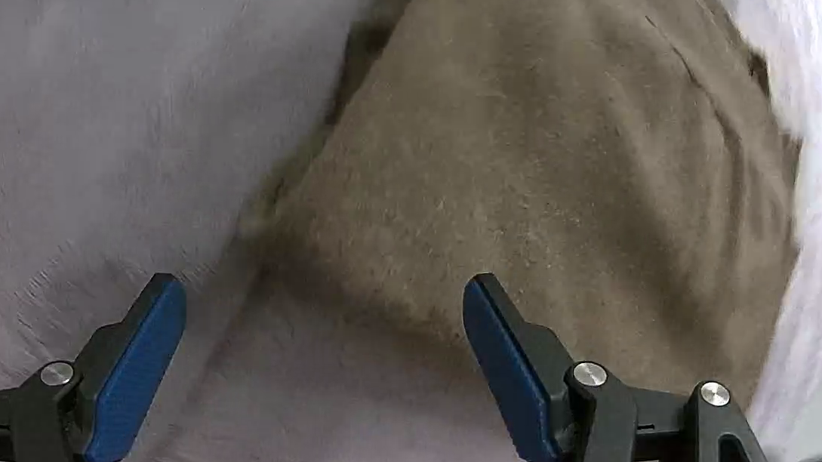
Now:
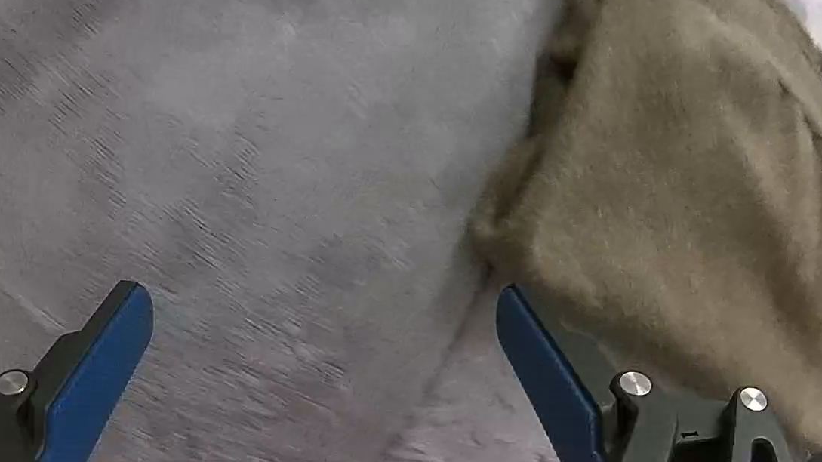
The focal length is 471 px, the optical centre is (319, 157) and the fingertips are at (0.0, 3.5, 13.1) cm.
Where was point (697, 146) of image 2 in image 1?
[568, 134]
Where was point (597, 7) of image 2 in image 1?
out of view
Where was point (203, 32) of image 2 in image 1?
out of view
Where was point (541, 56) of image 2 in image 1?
[354, 30]
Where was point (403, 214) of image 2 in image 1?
[156, 215]
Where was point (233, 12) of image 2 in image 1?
out of view
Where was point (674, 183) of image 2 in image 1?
[534, 174]
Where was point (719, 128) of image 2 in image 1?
[600, 115]
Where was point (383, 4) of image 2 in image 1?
out of view
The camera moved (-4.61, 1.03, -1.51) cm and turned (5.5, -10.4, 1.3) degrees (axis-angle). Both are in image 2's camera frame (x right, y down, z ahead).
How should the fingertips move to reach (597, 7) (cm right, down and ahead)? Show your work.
Match in image 1: out of view, so can't triangulate
Depth by eye ≈ 16.7 cm
Right of the camera ≈ 11.8 cm
Down from the camera ≈ -6.4 cm
From the fingertips = (right, down, depth) − fingertips = (11.8, -6.4, 16.7) − (0.0, 3.5, 13.1) = (11.8, -9.9, 3.6) cm
Between the fingers? no
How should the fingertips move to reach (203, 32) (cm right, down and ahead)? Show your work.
Match in image 1: out of view, so can't triangulate
Depth by eye ≈ 13.6 cm
Right of the camera ≈ -3.5 cm
Down from the camera ≈ -3.8 cm
From the fingertips = (right, down, depth) − fingertips = (-3.5, -3.8, 13.6) − (0.0, 3.5, 13.1) = (-3.5, -7.3, 0.5) cm
Between the fingers? no
